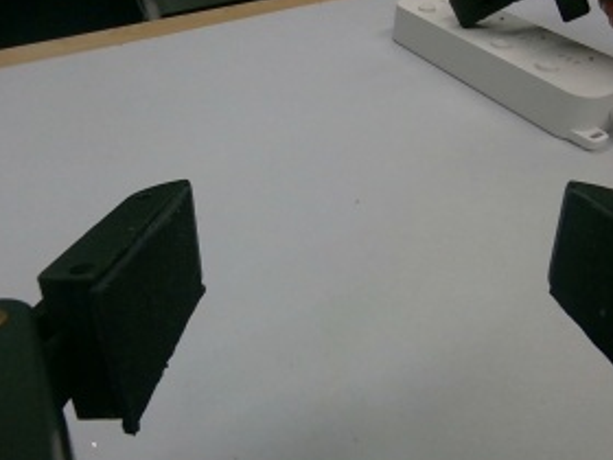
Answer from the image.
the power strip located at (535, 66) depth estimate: 31 centimeters
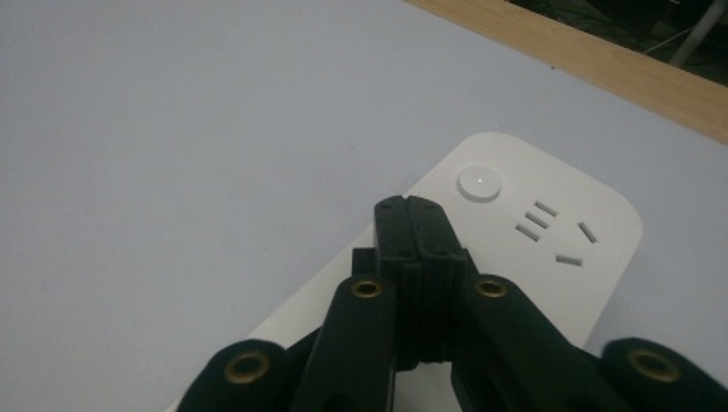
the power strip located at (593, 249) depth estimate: 11 centimeters
